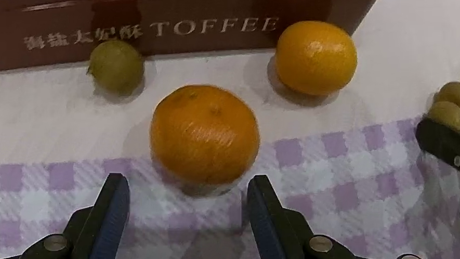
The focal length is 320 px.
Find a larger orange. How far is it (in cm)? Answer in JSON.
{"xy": [203, 132], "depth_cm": 10.9}
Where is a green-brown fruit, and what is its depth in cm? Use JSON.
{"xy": [116, 66], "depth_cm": 13.3}
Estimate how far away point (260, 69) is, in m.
0.159
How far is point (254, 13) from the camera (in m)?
0.139
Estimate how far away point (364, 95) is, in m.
0.155
